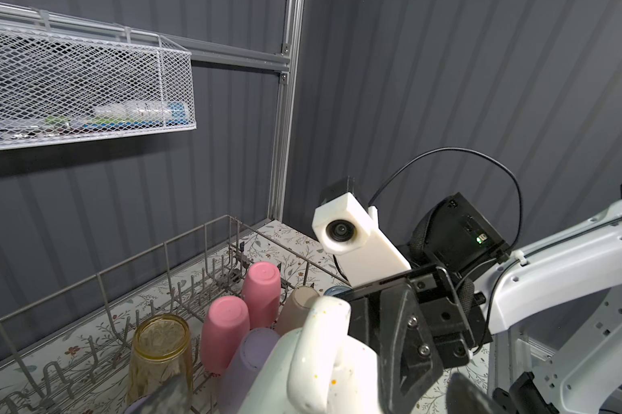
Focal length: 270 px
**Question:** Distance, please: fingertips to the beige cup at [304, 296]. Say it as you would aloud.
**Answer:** three hundred seventy-eight millimetres

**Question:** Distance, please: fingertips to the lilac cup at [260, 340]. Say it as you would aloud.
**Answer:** two hundred eighty-eight millimetres

